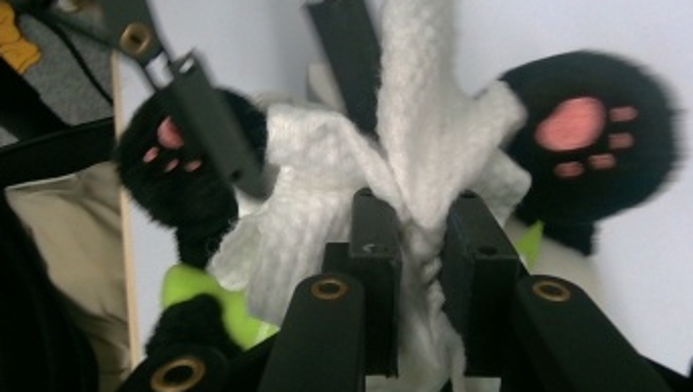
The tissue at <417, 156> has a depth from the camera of 9 cm.
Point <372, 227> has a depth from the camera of 8 cm.
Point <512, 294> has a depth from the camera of 7 cm.
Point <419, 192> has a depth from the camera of 9 cm.
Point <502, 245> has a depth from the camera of 7 cm.
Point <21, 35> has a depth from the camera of 103 cm.
